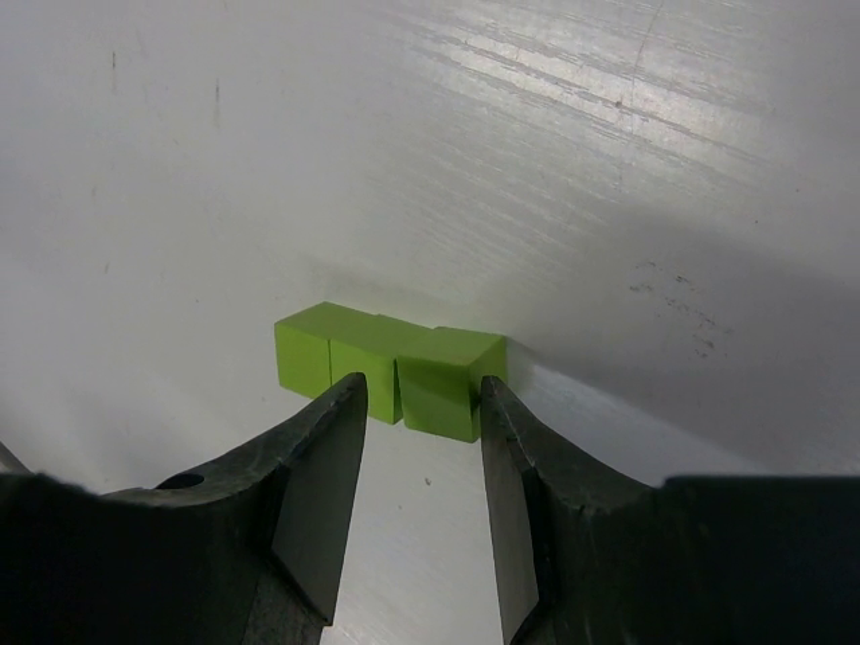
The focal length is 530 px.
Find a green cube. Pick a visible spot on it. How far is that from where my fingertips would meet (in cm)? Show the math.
Where the fingertips would meet: at (421, 386), depth ≈ 14.9 cm
Green cube: at (444, 366), depth ≈ 14.4 cm
Forward = object depth − fingertip depth = 14.4 − 14.9 = -0.5 cm
Right of the fingertips ≈ 0.6 cm
Down from the fingertips ≈ -0.6 cm
Total distance = √(forward² + right² + down²) = √((-0.5)² + 0.6² + (-0.6)²) = 1.0 cm
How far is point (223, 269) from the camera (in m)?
0.22
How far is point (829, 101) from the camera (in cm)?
10.5
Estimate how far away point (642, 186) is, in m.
0.13
